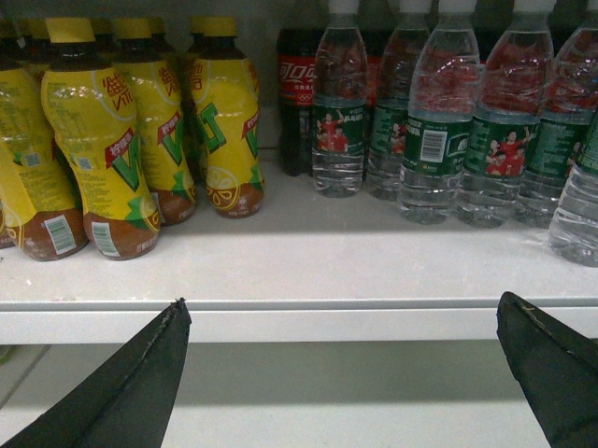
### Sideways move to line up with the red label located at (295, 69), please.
Roughly 0.020 m to the left for the red label located at (295, 69).

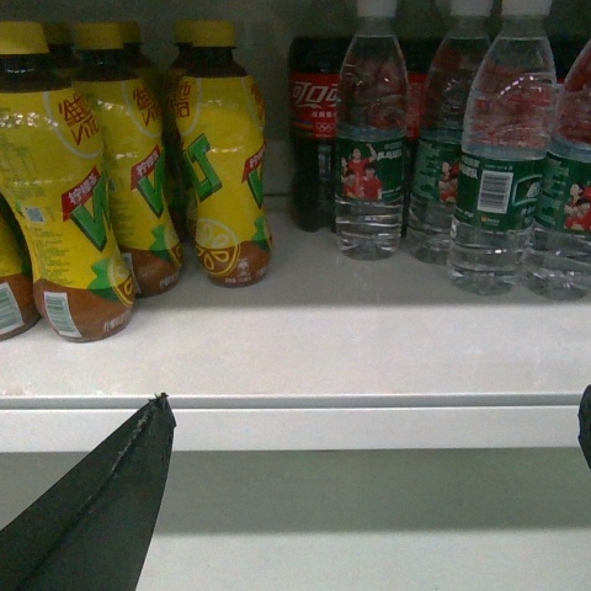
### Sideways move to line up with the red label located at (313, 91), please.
Roughly 0.020 m to the left for the red label located at (313, 91).

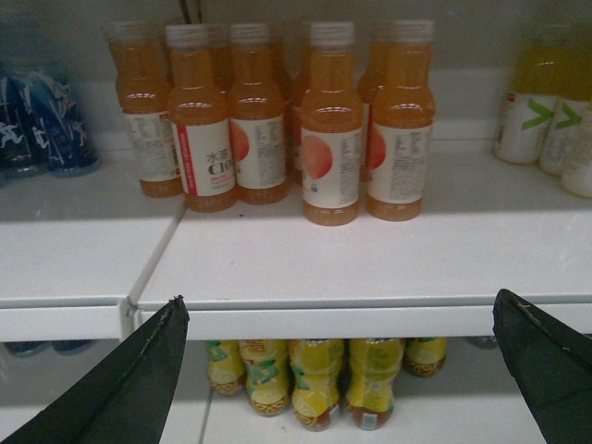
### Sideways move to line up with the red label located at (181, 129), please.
Roughly 0.135 m to the left for the red label located at (181, 129).

